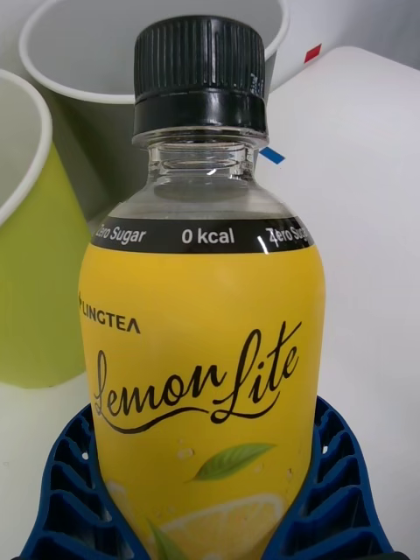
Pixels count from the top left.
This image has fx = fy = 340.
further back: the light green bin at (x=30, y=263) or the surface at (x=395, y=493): The surface at (x=395, y=493).
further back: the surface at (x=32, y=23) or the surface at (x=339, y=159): The surface at (x=339, y=159).
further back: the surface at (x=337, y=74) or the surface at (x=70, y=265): The surface at (x=337, y=74).
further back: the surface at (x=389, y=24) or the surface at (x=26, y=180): The surface at (x=389, y=24).
